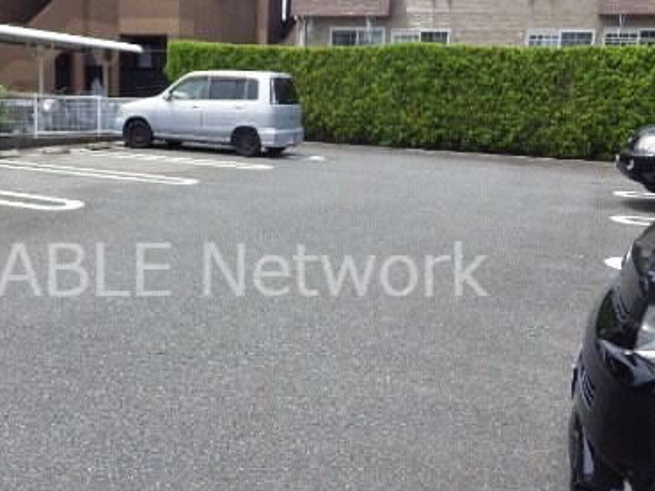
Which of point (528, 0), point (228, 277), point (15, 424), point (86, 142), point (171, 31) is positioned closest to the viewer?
point (15, 424)

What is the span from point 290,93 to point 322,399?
11.6 meters

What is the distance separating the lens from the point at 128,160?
1287cm

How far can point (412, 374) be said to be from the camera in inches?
153

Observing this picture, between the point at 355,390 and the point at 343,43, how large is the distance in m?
21.6

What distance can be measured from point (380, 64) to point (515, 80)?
291cm

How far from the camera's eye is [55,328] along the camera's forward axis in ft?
13.8

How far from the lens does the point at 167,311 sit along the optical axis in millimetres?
4630

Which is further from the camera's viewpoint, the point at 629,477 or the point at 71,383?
the point at 71,383

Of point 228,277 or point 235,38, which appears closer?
point 228,277

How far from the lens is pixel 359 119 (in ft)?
57.5

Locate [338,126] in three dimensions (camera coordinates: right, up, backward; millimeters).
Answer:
(219, 2759, -17823)

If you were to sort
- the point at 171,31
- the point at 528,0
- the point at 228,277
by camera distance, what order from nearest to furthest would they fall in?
the point at 228,277
the point at 528,0
the point at 171,31

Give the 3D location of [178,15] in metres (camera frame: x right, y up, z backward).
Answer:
(-5.51, 8.50, -27.75)

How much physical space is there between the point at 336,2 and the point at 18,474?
22.2 m

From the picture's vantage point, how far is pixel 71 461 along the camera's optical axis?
2.77 m

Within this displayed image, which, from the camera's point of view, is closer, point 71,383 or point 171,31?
point 71,383

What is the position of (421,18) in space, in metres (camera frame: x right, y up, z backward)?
(2.73, 6.71, -23.05)

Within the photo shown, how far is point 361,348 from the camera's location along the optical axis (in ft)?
13.8

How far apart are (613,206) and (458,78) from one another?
288 inches

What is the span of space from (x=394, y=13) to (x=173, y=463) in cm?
2200

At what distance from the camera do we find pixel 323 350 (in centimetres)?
416

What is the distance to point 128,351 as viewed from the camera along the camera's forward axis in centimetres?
392
